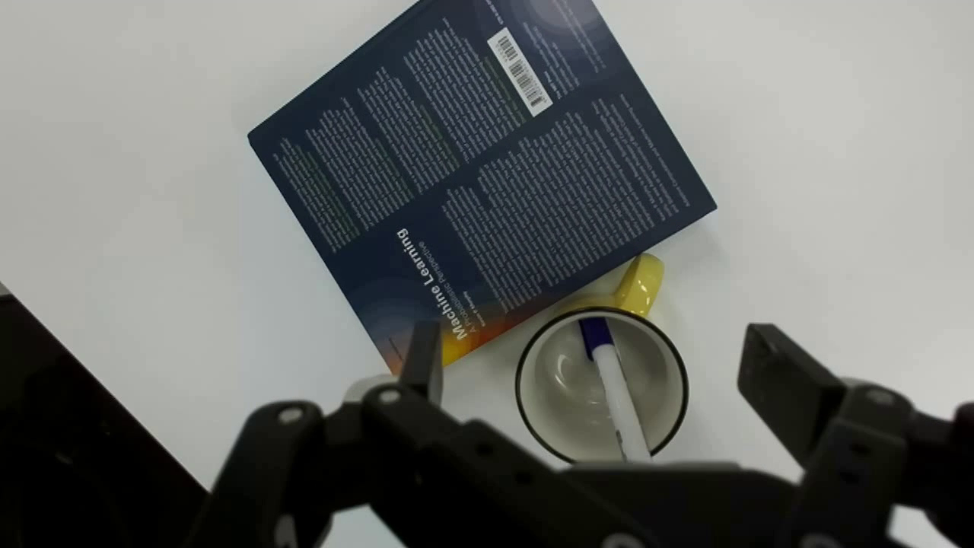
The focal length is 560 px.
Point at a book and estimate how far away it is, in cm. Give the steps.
Pixel: (475, 158)
Opposite edges: (320, 255), (631, 66)
Span in pixels = sqrt((631 - 320)^2 + (255 - 66)^2) = 364 px
Real span: about 23.5 cm
Depth = focal length * real span / span in pixels = 560 * 23.5 / 364 = 36.2 cm
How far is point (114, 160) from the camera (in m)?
0.46
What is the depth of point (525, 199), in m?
0.35
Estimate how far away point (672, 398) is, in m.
0.32
